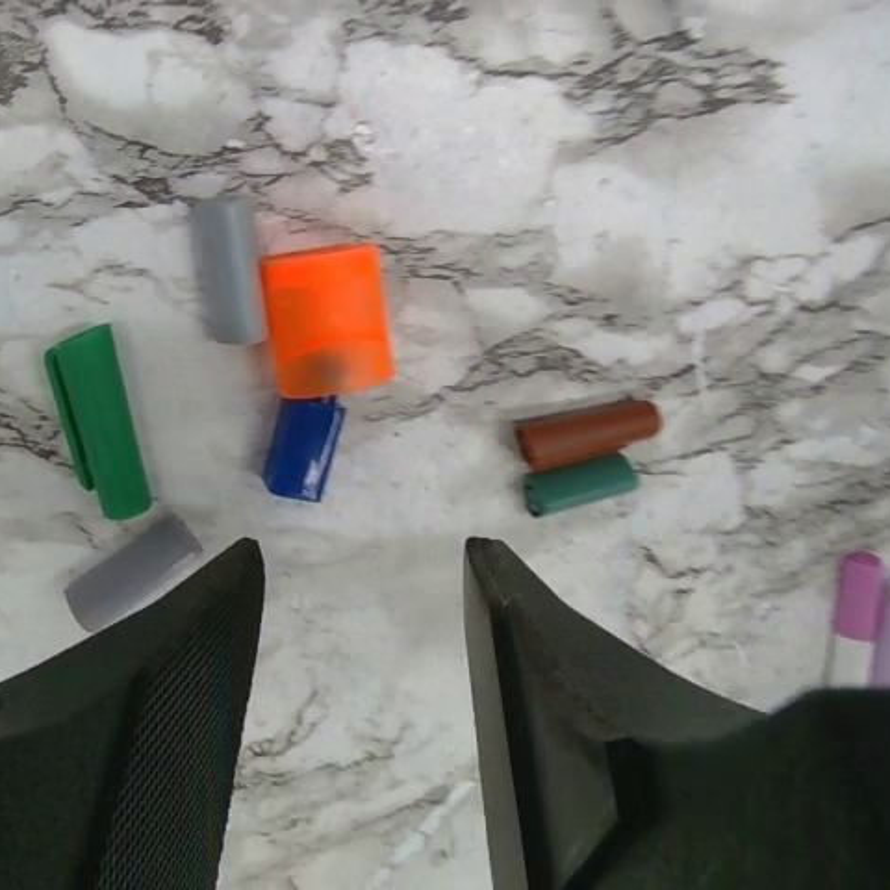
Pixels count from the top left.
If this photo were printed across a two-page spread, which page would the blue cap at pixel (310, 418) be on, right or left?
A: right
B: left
B

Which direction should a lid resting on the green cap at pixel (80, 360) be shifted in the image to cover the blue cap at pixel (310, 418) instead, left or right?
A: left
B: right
B

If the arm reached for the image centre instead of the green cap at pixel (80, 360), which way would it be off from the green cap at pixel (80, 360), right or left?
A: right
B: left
A

